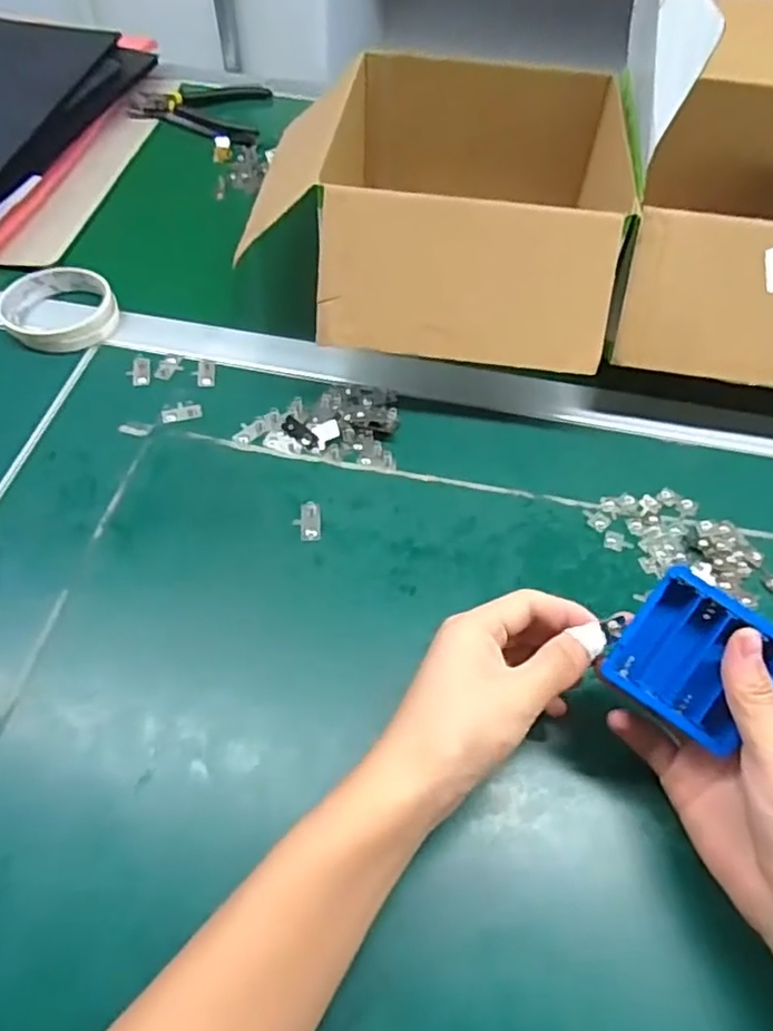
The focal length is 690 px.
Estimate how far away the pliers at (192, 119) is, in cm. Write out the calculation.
Edges: (129, 114), (255, 129)
Physical size across the view: about 14.3 cm
Size in the image = sqrt((255 - 129)^2 + (129 - 114)^2) = 127 px
Depth = focal length * physical size / size in the image = 690 * 14.3 / 127 = 77.7 cm
